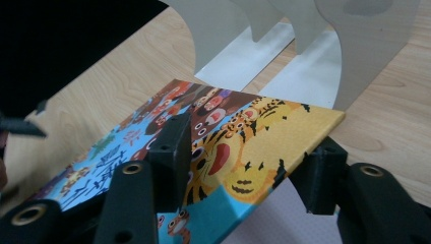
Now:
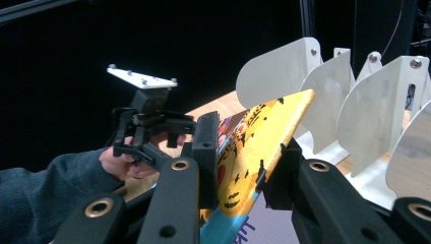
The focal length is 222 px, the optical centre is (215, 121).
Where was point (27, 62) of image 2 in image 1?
out of view
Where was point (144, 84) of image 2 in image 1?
out of view
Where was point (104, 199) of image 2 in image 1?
on the gripper
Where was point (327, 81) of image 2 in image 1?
out of view
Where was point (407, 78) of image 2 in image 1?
out of view
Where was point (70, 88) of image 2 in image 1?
out of view
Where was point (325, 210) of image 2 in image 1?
on the gripper
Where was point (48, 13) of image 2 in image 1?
out of view
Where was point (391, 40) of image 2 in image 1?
out of view
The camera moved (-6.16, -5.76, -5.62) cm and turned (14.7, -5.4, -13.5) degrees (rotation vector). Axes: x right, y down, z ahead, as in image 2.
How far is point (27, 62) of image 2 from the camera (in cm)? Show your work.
In image 1: out of view, so can't triangulate
Depth by eye ≈ 86.2 cm
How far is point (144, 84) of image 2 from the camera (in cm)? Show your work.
In image 1: out of view, so can't triangulate
Depth by eye ≈ 28.3 cm
